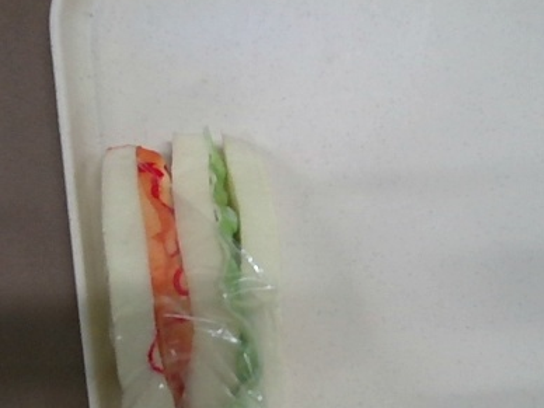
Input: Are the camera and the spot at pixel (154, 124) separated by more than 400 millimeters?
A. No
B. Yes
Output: A. No
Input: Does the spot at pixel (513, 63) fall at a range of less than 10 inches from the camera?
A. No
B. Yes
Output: B. Yes
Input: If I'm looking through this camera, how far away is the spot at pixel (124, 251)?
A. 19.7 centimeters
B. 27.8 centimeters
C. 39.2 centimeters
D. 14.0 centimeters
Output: D. 14.0 centimeters
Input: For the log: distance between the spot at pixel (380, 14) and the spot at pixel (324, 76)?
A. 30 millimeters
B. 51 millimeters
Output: A. 30 millimeters
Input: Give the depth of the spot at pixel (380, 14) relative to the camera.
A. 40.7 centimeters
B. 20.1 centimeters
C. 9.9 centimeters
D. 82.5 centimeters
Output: B. 20.1 centimeters
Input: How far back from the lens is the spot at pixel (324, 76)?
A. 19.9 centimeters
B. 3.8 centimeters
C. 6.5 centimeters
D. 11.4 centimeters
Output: A. 19.9 centimeters
